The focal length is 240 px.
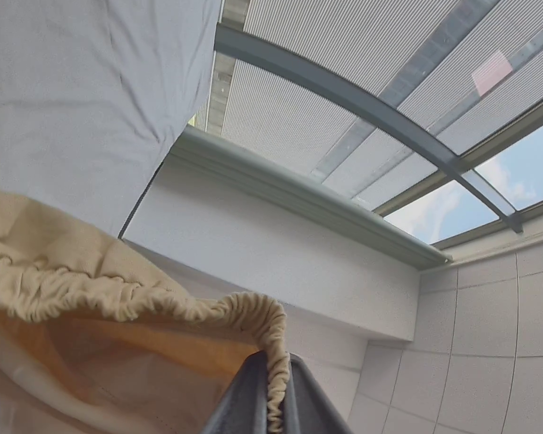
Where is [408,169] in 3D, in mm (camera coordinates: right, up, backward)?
(935, 330, -1543)

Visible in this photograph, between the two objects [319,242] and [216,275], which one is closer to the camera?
[216,275]

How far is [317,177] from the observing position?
187.9cm

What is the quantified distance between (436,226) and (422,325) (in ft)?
3.325

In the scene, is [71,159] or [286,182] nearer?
[71,159]

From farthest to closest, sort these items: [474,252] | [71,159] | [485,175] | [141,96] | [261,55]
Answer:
[474,252], [485,175], [261,55], [141,96], [71,159]

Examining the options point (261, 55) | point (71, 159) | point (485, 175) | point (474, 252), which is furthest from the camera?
point (474, 252)

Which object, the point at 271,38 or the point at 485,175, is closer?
the point at 271,38

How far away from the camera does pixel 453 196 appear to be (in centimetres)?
164.0

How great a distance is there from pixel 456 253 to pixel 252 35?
2512mm

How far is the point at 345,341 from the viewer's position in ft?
8.615

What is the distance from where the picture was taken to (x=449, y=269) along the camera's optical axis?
207.2 centimetres

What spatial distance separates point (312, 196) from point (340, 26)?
115.4cm

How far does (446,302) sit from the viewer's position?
77.12 inches

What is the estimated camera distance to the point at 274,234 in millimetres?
2052

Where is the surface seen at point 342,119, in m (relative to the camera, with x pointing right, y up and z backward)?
(0.410, 0.571, -1.349)

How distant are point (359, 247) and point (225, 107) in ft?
5.555

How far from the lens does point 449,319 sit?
184.9cm

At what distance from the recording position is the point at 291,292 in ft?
6.388

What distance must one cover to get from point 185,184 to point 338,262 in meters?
1.481

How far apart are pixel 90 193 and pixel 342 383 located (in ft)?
10.081

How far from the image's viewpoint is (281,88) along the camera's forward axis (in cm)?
127.3

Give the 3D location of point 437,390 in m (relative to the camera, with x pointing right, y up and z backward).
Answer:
(1.495, -1.531, -1.619)
